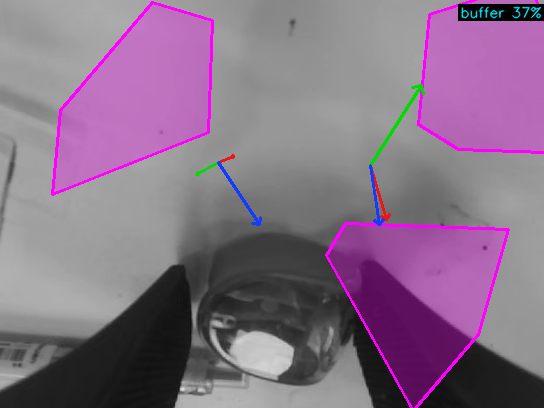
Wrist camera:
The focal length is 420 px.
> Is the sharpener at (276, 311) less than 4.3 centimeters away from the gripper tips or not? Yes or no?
yes
